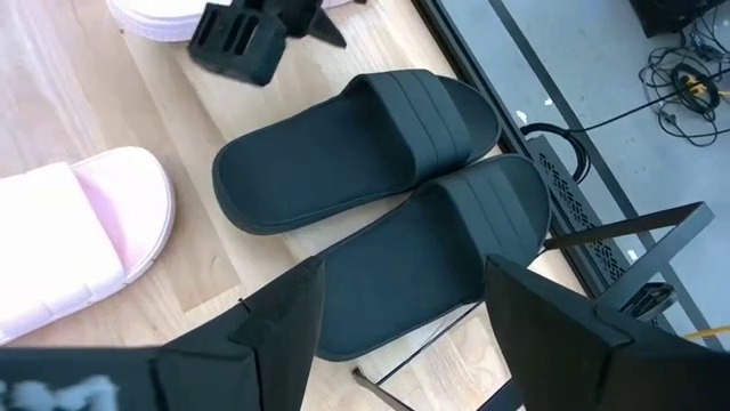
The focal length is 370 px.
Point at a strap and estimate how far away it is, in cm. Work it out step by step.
Location: (414, 96)
Edges: (383, 73), (456, 168)
Apparent size = √((456 - 383)² + (168 - 73)²) = 120 px
True size ≈ 9.0 cm
Depth = focal length × true size / apparent size = 370 × 9.0 / 120 = 27.8 cm
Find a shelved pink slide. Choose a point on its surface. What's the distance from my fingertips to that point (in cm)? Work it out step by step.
Where the fingertips would meet: pixel (401, 271), depth ≈ 10.9 cm
Shelved pink slide: pixel (87, 210), depth ≈ 25.0 cm
Forward = object depth - fingertip depth = 25.0 - 10.9 = 14.1 cm
Right of the fingertips ≈ -20.0 cm
Down from the fingertips ≈ -1.7 cm
Straight-line distance = √(forward² + right² + down²) = √(14.1² + (-20.0)² + (-1.7)²) = 24.5 cm
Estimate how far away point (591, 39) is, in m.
1.771
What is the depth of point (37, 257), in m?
0.234
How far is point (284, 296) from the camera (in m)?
0.078
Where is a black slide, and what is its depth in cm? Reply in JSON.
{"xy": [408, 125], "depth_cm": 26.7}
